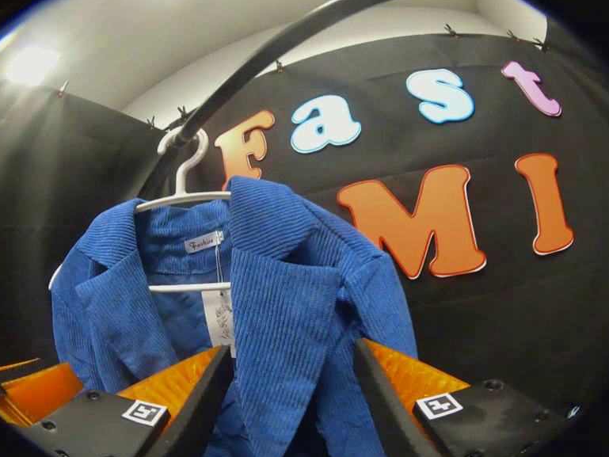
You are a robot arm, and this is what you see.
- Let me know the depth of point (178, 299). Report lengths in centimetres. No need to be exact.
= 27
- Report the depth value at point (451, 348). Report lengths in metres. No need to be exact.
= 0.57
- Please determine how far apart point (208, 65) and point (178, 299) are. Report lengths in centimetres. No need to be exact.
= 193
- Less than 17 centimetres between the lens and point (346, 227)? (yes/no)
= no
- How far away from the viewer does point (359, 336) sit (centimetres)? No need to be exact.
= 20
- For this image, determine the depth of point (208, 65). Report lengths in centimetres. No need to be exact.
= 140
